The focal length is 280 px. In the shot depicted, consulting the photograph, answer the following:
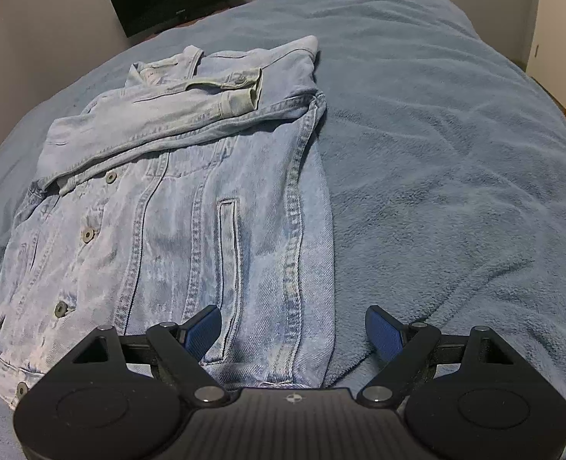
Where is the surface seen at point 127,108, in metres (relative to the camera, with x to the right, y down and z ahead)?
(-0.273, -0.213, 0.418)

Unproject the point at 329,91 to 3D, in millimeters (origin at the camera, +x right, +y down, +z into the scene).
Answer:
(61, -188, 353)

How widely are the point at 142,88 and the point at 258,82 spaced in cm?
25.7

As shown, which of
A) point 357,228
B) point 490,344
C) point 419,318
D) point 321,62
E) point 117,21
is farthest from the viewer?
point 117,21

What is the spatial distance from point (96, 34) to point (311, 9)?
5.468 feet

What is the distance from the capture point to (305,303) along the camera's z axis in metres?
0.21

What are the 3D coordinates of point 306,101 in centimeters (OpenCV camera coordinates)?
(2.7, -16.0, 33.1)

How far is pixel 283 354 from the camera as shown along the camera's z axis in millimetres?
176

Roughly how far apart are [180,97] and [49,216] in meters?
0.29

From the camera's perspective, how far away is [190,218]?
0.28 metres

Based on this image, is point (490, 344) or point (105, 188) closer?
point (490, 344)

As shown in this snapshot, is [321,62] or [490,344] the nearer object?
[490,344]

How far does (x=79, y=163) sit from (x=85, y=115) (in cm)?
18.1

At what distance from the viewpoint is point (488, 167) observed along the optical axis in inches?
9.28

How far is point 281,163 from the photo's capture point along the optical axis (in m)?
0.28

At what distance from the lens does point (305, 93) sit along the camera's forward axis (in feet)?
1.08

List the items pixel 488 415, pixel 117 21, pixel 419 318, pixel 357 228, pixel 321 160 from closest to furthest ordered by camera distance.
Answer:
pixel 488 415, pixel 419 318, pixel 357 228, pixel 321 160, pixel 117 21

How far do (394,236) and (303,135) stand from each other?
147 mm

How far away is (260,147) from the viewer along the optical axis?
0.31 m

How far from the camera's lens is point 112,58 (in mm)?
769

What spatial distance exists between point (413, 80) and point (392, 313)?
0.34m

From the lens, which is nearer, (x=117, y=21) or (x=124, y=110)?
(x=124, y=110)

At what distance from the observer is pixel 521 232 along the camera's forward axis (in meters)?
0.19
